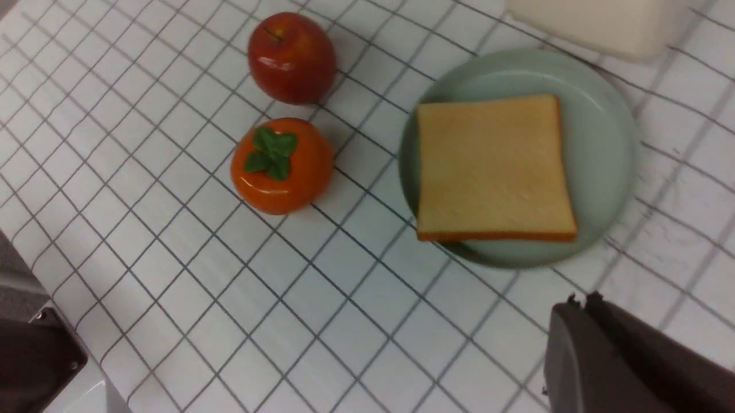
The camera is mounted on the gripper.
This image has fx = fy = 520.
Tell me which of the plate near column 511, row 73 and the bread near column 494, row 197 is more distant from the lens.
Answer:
The plate
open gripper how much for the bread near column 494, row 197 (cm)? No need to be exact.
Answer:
Around 11 cm
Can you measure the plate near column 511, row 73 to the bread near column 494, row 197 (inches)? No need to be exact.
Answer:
Around 5 in
